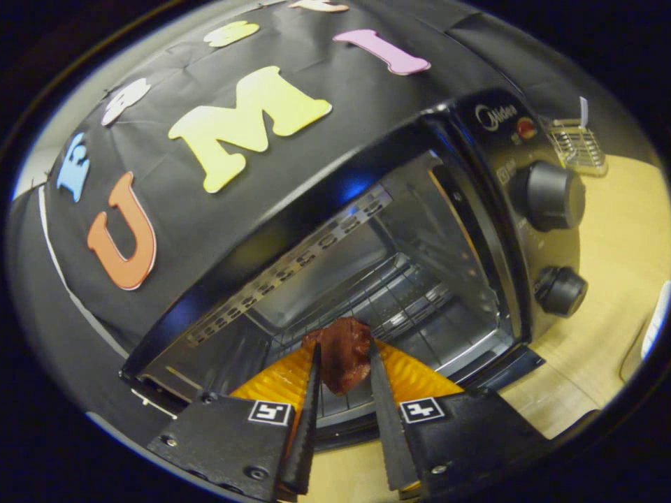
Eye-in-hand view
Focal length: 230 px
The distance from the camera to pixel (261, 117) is 15.7 inches.
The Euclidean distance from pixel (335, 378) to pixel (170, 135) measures 25.7 inches.
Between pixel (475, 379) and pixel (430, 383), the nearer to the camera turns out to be pixel (430, 383).
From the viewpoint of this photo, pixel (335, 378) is 4.2 inches away.
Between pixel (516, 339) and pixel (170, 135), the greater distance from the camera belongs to pixel (170, 135).
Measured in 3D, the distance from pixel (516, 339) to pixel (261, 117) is 23.2 inches.
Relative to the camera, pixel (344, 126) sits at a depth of 16.6 inches.
